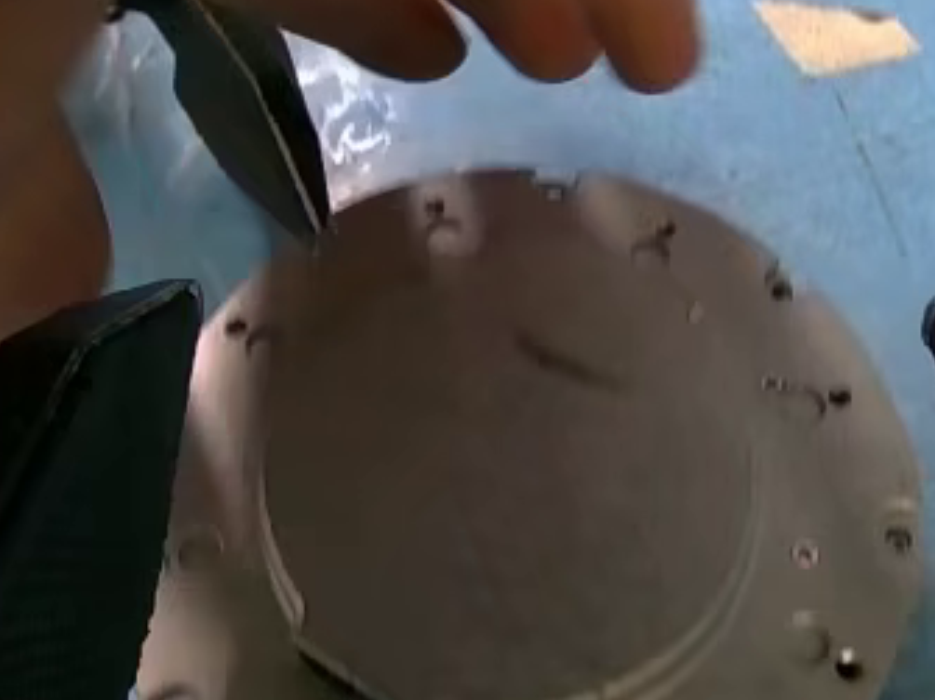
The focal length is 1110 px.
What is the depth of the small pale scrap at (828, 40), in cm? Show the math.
Actual span ~ 2.8 cm
Edge pixels: (774, 35), (915, 50)
Span in the image = sqrt((915 - 774)**2 + (50 - 35)**2) = 142 px
Distance from the camera = focal length * actual span / span in the image = 1110 * 2.8 / 142 = 21.9 cm
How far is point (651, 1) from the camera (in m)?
0.161
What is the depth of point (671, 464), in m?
0.138
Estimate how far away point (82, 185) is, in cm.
10.6
